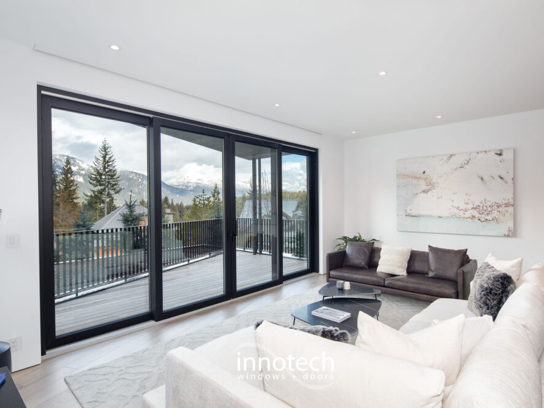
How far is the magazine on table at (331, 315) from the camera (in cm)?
277.5
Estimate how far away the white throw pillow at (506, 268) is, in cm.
270.3
